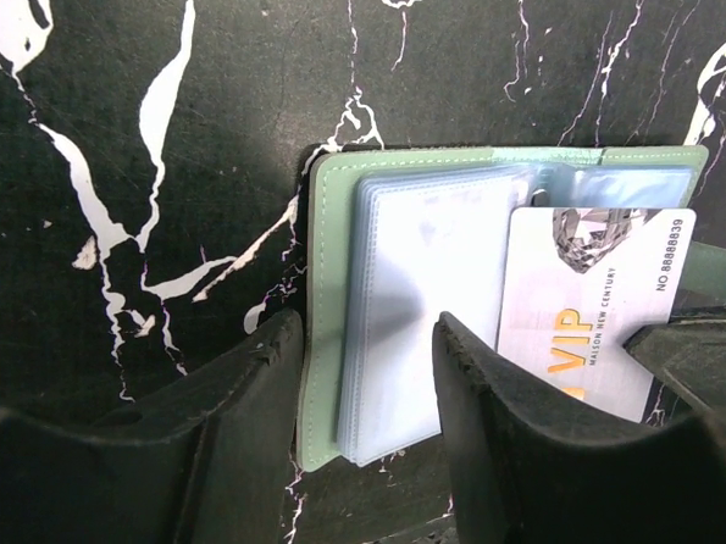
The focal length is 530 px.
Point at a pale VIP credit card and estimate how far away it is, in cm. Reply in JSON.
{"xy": [596, 257], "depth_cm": 16.6}
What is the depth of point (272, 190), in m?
0.130
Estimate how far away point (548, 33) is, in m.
0.149
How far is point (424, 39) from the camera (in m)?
0.132
